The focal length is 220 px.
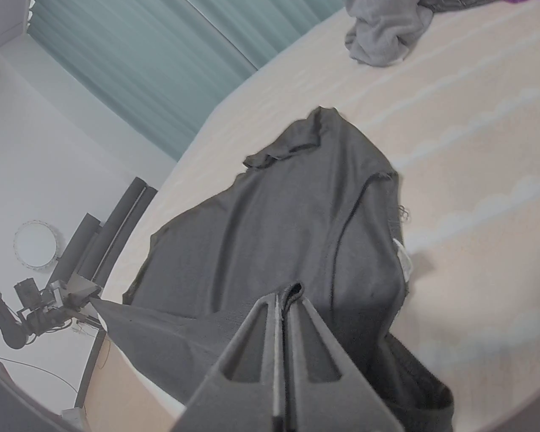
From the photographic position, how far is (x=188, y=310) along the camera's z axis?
11.10 inches

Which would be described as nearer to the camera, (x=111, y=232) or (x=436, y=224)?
(x=436, y=224)

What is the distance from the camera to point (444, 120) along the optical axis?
6.03 inches

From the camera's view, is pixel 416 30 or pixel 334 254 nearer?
pixel 334 254

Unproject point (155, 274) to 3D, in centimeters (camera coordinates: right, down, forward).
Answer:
(-24.3, 13.0, 43.7)

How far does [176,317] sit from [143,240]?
526mm

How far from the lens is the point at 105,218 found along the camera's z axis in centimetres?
199.3

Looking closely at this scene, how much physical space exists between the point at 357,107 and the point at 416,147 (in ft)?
0.403

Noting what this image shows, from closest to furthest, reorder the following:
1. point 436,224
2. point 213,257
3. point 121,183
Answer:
point 436,224 → point 213,257 → point 121,183

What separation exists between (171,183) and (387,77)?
0.869 meters

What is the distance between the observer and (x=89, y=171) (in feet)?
6.206

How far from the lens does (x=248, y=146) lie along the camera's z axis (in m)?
0.455

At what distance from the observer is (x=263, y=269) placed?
0.737ft

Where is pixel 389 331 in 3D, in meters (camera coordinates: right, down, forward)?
(0.074, 0.075, 0.121)

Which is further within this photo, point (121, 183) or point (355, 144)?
point (121, 183)

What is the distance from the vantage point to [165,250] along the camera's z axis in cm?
46.4

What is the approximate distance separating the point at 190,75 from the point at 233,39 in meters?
0.530

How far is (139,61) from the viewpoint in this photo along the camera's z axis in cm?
149.6

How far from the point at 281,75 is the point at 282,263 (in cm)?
68.6

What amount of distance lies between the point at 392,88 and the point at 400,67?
0.051 meters

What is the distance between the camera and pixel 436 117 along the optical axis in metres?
0.161

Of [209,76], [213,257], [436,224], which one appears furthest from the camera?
[209,76]

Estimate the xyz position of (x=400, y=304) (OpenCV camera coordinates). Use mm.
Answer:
(79, 56, 119)
